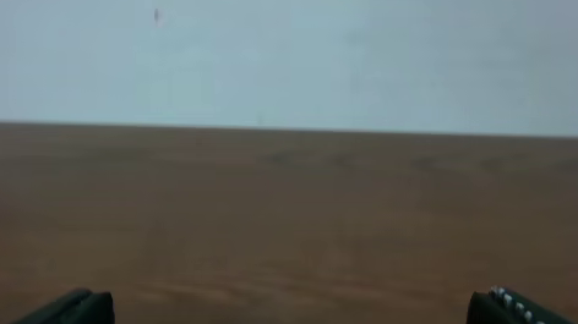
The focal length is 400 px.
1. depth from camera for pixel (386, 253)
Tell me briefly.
Depth: 14.8 inches.
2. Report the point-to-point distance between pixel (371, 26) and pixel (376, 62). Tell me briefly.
Just about 2.1 inches.
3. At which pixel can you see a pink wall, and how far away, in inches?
This photo doesn't show any pink wall.
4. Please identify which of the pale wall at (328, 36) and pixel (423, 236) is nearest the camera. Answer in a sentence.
Pixel (423, 236) is nearer.
